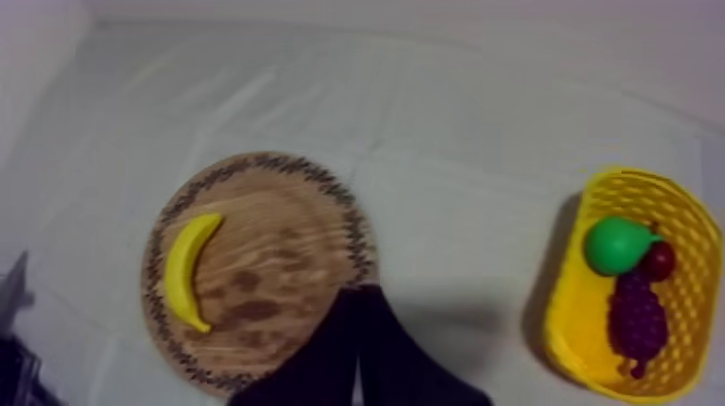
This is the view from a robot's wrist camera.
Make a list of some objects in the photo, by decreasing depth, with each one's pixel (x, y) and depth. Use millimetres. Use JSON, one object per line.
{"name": "round wooden board", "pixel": [290, 237], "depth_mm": 484}
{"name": "yellow banana", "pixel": [181, 258], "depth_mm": 459}
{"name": "yellow basket", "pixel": [575, 337], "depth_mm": 403}
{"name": "green pear", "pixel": [614, 245], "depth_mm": 385}
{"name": "red cherry", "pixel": [658, 264], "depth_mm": 384}
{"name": "purple grape bunch", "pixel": [639, 329], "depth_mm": 349}

